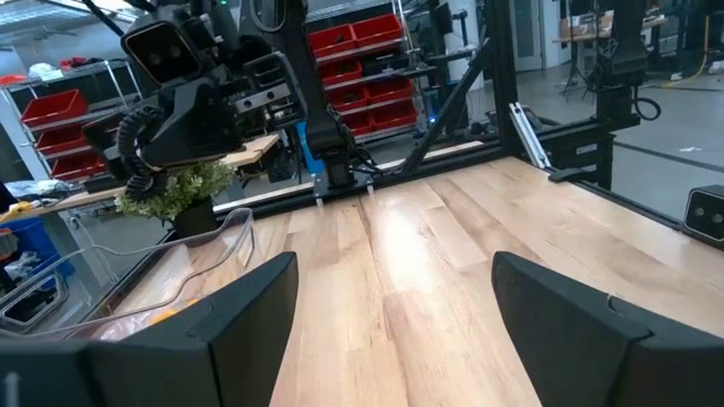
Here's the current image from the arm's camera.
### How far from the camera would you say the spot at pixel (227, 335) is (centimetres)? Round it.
6 cm

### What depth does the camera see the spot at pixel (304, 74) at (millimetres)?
644 mm

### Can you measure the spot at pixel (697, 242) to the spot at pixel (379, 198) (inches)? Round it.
18 in

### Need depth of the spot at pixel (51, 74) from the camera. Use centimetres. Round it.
345 cm

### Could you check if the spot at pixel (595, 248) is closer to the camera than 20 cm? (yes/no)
no

